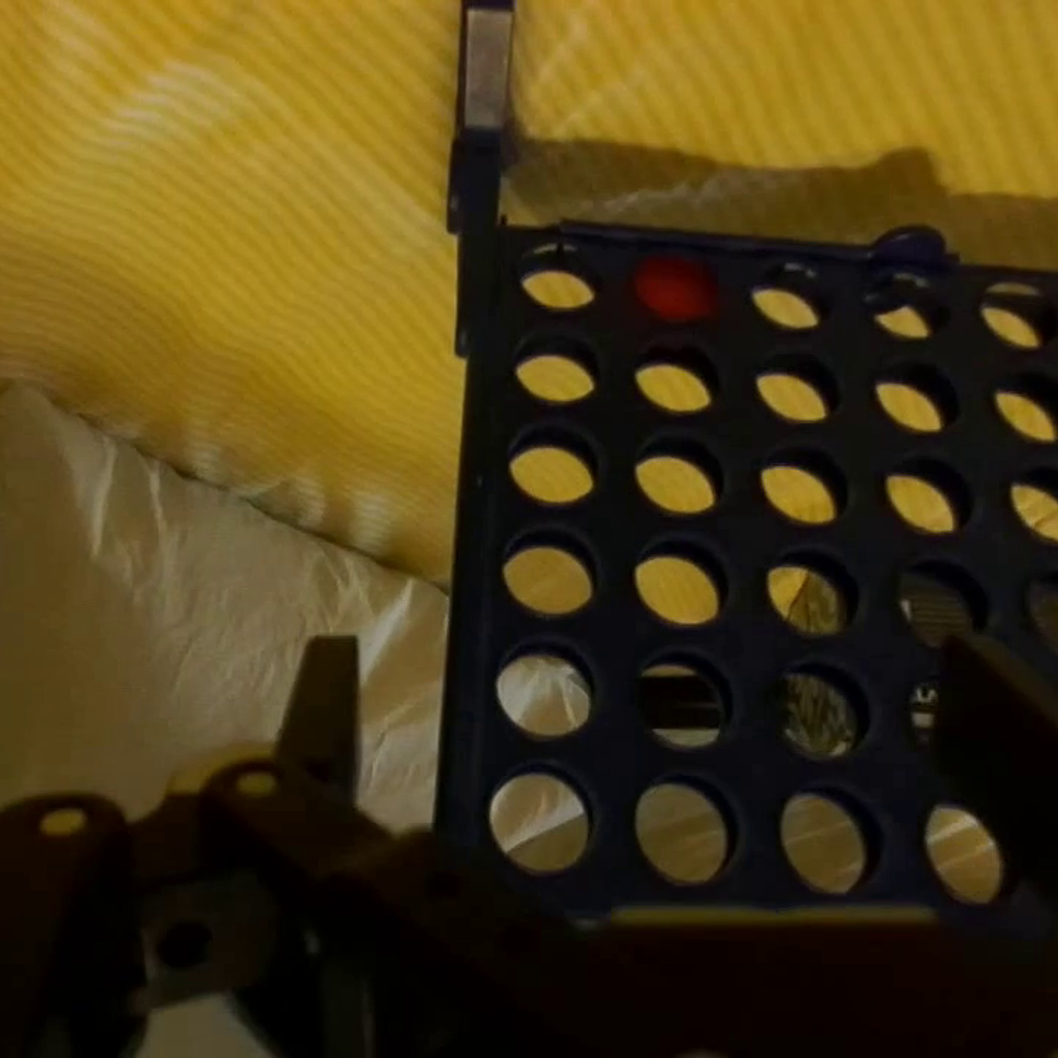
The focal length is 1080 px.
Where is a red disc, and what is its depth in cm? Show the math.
Location: (675, 288)
Opposite edges: (634, 289), (716, 289)
Size in the image = 716 - 634 = 82 px
Physical size ~ 2.5 cm
Distance from the camera = focal length * physical size / size in the image = 1080 * 2.5 / 82 = 32.9 cm
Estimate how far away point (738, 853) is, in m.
0.250
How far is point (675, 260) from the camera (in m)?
0.320
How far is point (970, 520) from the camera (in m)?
0.290
